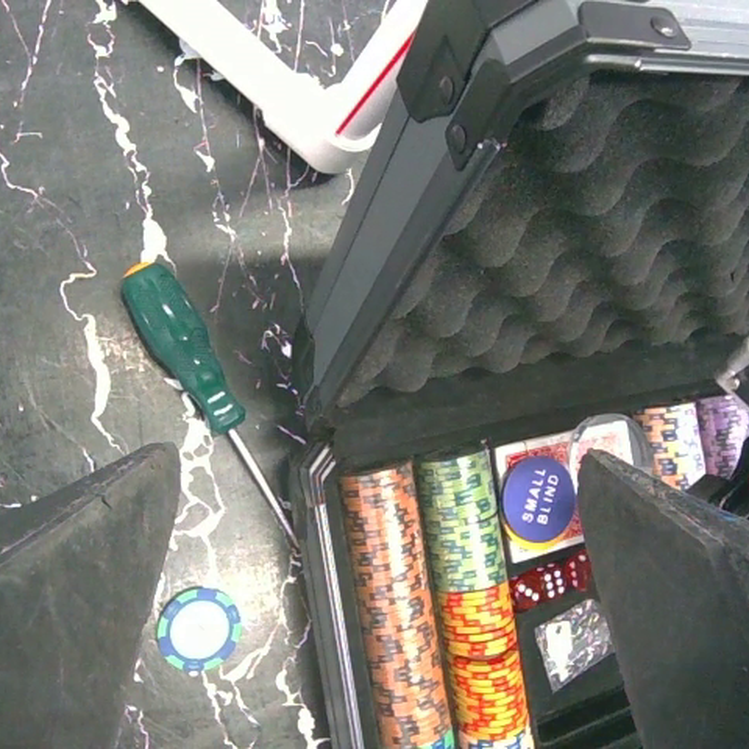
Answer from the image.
How far must the end effector move forward until its tips are level with the green-handled screwdriver seen at x=181, y=347? Use a full sentence.
The axial distance from the jaws to the green-handled screwdriver seen at x=181, y=347 is 5.2 inches.

Where is the green-handled screwdriver seen at x=181, y=347 left-right relative to the gripper fingers, and how far? Use a full sentence.
Measured sideways from the fingers, the position of the green-handled screwdriver seen at x=181, y=347 is 3.6 inches to the left.

